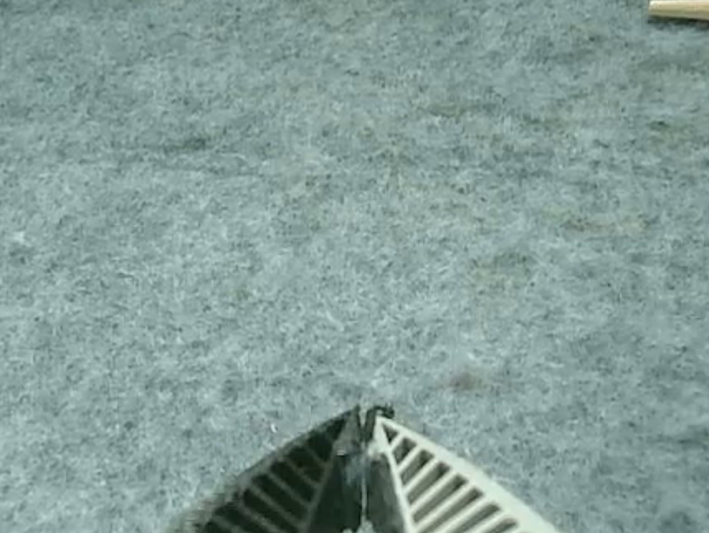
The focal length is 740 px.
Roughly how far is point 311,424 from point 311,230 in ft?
0.170

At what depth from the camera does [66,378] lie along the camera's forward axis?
19.4cm

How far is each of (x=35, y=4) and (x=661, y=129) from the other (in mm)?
206

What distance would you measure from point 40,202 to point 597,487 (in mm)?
171

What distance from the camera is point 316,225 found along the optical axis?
19.7cm

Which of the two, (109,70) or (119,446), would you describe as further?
(109,70)

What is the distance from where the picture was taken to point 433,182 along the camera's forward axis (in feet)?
0.636

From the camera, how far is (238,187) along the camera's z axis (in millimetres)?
209

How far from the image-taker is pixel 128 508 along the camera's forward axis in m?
0.175

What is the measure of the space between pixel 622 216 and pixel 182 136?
0.409 ft

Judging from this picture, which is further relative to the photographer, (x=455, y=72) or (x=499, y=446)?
(x=455, y=72)

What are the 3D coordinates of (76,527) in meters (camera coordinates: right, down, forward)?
(-0.065, 0.061, 0.175)

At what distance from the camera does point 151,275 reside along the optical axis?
0.203 metres

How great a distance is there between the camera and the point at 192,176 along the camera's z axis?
0.703ft

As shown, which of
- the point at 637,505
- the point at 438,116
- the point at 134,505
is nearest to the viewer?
the point at 637,505

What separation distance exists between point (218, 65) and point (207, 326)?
0.084 meters

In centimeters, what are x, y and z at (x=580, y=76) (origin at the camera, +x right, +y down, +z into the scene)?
(5.9, -4.9, 19.7)

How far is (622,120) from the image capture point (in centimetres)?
18.9

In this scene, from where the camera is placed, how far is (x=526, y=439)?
15.9cm

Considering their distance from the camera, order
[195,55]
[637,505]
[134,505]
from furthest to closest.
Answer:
[195,55] → [134,505] → [637,505]

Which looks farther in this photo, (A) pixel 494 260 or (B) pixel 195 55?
(B) pixel 195 55

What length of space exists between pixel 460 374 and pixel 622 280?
4.3 cm

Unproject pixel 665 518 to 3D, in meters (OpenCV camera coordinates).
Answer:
(0.063, 0.051, 0.146)
